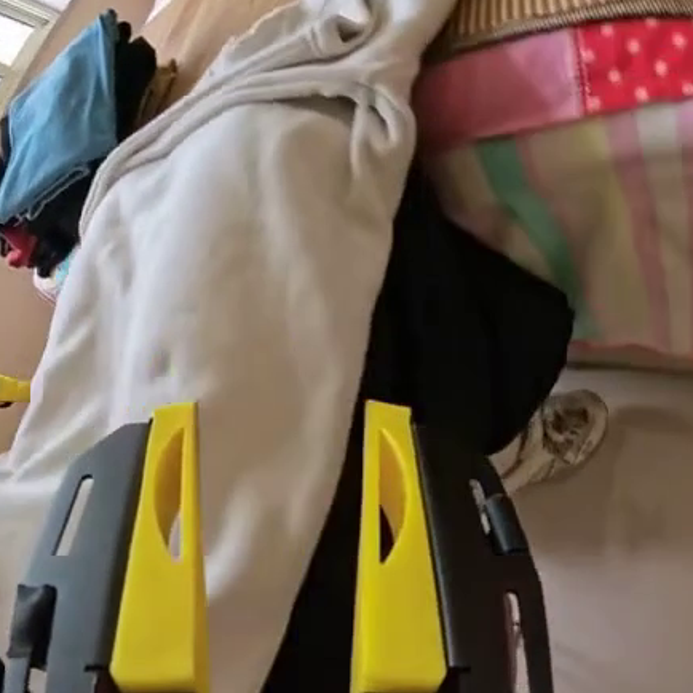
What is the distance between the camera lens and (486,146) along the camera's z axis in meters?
0.318

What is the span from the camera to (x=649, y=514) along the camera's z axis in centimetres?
66.3

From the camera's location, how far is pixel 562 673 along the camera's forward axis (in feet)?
2.066

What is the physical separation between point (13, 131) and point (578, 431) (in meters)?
1.230

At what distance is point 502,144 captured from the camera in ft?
1.015

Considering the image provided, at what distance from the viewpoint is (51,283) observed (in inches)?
40.13

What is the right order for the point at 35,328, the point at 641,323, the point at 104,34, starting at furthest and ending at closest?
the point at 35,328, the point at 104,34, the point at 641,323

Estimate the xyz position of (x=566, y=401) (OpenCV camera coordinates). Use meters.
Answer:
(0.363, 0.079, 0.695)

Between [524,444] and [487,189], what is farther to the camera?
[524,444]

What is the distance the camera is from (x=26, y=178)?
648mm

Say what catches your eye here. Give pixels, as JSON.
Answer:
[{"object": "white long sleeve", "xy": [209, 275]}]

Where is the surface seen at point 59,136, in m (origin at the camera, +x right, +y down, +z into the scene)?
(-0.468, -0.383, 0.627)

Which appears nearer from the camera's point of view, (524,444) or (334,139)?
(334,139)

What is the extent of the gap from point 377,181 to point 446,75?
13.2cm

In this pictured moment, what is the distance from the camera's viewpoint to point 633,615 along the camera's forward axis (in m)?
0.609

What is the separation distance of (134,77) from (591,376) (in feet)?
3.440

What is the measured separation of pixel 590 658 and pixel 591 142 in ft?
2.636

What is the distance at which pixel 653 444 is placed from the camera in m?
0.700
